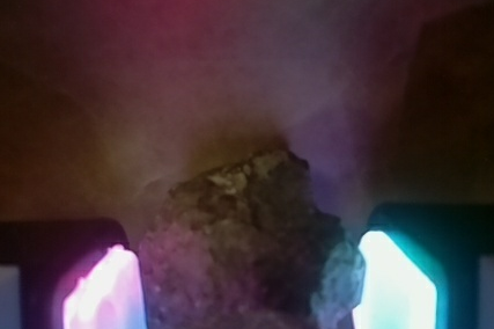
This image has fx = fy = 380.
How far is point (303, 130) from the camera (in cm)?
6.7
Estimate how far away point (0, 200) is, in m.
0.077
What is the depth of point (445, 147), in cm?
6.8
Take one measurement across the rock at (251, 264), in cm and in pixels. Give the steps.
True size ≈ 3.1 cm
Edge pixels: (148, 326), (333, 216)
Apparent size = √((333 − 148)² + (326 − 216)²) = 215 px
